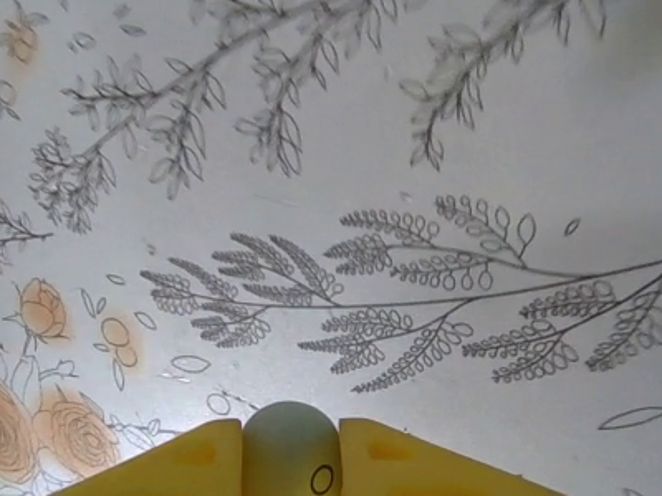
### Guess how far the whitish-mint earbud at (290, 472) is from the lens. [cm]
Around 8.6 cm.

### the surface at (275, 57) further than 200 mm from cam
No.

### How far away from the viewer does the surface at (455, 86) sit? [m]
Around 0.104 m.

